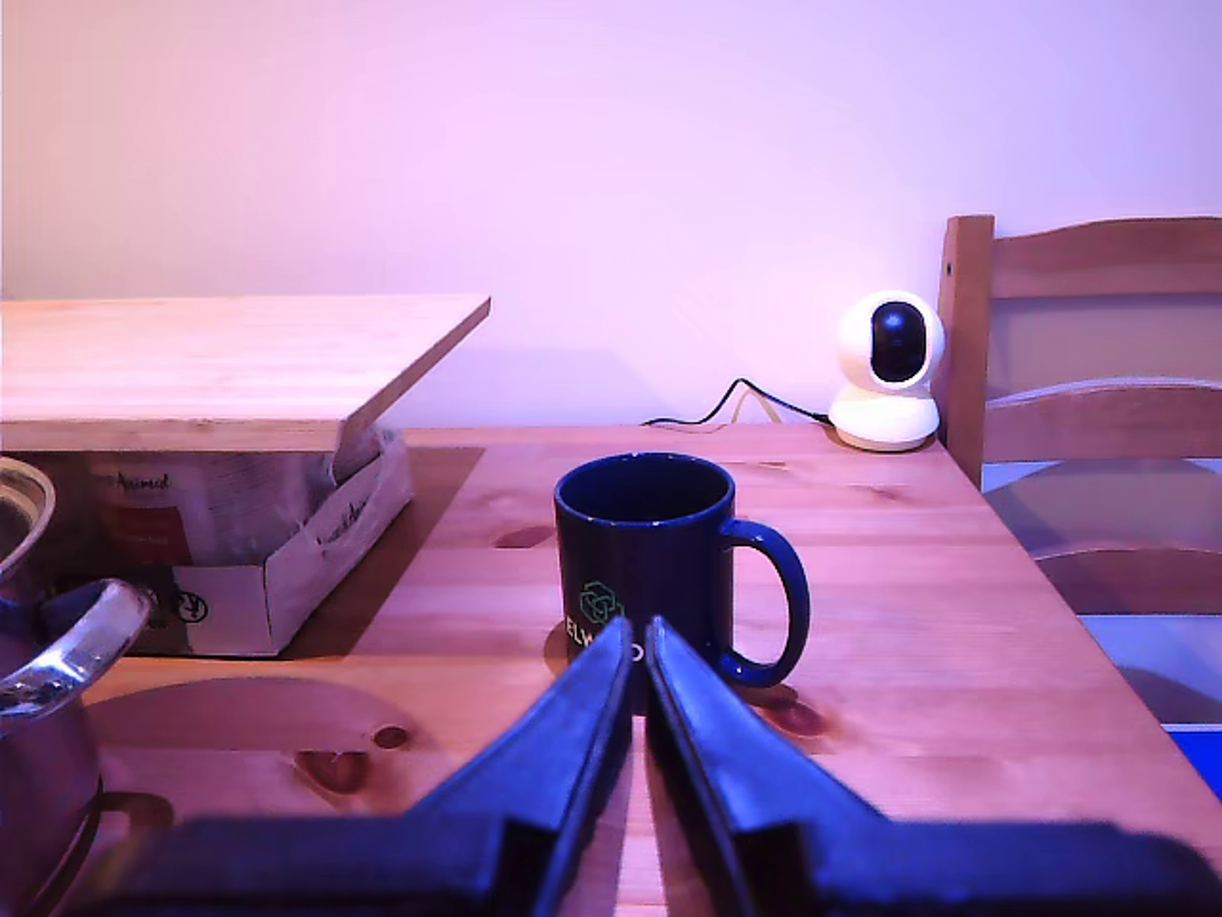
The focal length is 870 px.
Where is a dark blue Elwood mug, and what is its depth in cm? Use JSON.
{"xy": [659, 554], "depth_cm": 35.3}
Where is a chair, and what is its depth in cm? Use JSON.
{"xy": [1093, 425], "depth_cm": 72.1}
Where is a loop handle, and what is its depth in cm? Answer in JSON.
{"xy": [67, 652], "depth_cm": 26.3}
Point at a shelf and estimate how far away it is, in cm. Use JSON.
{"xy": [212, 365], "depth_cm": 45.4}
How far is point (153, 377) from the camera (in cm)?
43.3
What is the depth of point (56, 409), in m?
0.383
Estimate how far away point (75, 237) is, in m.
0.708
